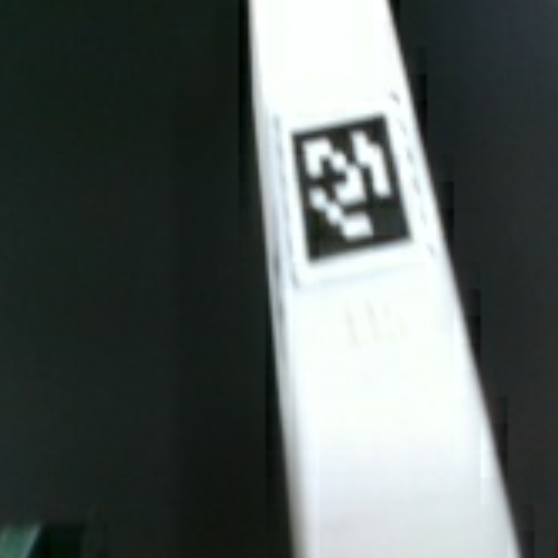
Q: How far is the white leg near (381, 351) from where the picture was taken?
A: 9.1 cm
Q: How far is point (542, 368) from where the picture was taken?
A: 12.3 cm
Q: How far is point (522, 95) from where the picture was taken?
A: 15.5 cm
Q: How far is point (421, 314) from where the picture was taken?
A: 9.3 cm
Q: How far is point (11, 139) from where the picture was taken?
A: 15.3 cm
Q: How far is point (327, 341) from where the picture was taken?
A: 9.2 cm
